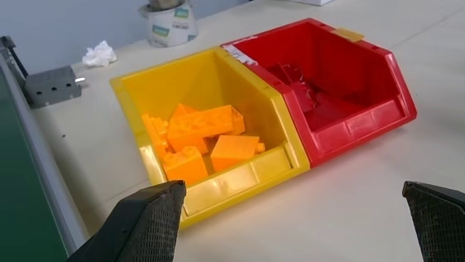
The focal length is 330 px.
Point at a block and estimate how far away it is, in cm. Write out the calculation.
Location: (234, 150)
Edges: (211, 157), (258, 139)
Size in pixels = sqrt((258 - 211)**2 + (157 - 139)**2) = 50 px
True size ~ 4.4 cm
Distance from the camera = focal length * true size / size in pixels = 330 * 4.4 / 50 = 29.0 cm
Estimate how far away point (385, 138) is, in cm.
32.3
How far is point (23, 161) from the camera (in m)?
0.240
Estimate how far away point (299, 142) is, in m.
0.267
